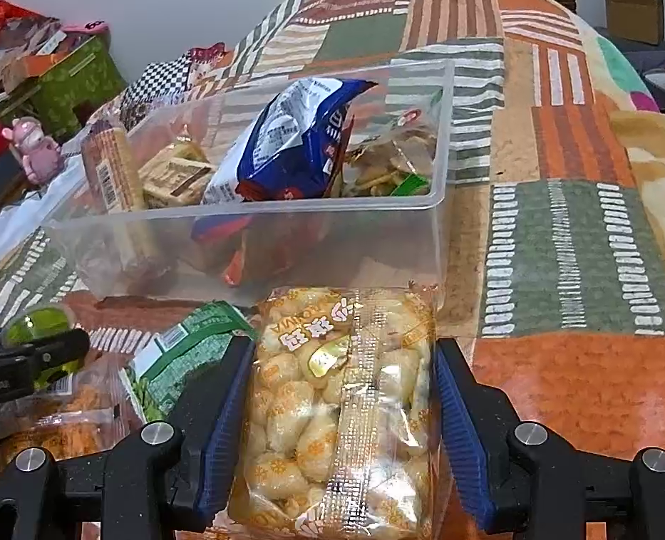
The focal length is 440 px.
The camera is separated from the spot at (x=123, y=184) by 10.2 inches.
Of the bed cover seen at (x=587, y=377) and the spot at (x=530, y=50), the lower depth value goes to the bed cover seen at (x=587, y=377).
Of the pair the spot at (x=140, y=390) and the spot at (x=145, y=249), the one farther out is the spot at (x=145, y=249).
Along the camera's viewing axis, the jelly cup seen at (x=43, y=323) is 9.3 inches out.
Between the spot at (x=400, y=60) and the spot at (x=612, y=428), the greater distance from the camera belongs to the spot at (x=400, y=60).
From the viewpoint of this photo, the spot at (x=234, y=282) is 9.5 inches away.
